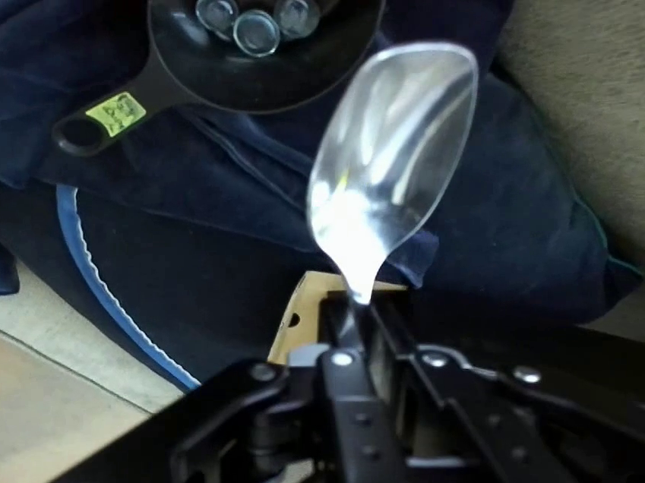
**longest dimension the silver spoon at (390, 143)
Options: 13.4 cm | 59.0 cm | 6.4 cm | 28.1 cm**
6.4 cm

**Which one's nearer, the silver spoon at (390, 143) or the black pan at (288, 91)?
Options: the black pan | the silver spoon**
the silver spoon

